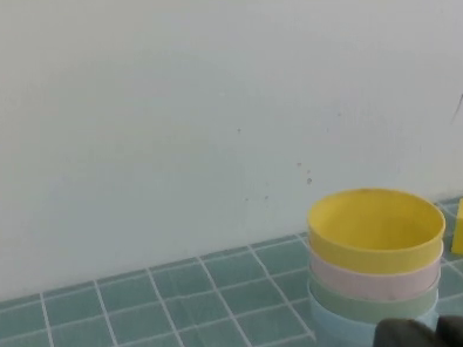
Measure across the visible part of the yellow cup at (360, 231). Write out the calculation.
Real size ≈ 7.6 cm
Edge pixels: (310, 231), (443, 231)
Size in pixels = 443 - 310 = 133 px
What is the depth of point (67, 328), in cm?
59.1
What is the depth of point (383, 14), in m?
0.61
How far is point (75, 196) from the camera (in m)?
0.61
